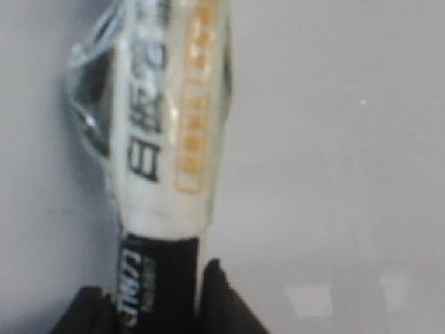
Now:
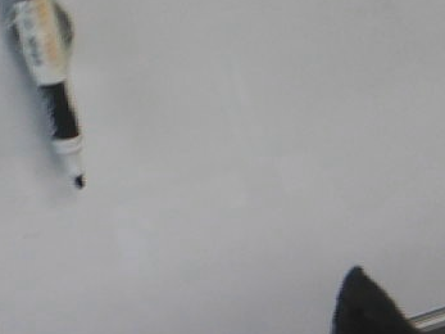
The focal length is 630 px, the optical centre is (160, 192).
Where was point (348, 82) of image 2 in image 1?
out of view
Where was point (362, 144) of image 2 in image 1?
out of view
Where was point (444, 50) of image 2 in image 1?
out of view
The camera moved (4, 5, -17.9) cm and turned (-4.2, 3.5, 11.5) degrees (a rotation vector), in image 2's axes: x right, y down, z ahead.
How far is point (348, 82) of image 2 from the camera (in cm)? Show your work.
Same point in image 1: out of view, so can't triangulate
Estimated depth ≈ 35.3 cm
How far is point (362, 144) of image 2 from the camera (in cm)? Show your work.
Same point in image 1: out of view, so can't triangulate
Estimated depth ≈ 37.3 cm
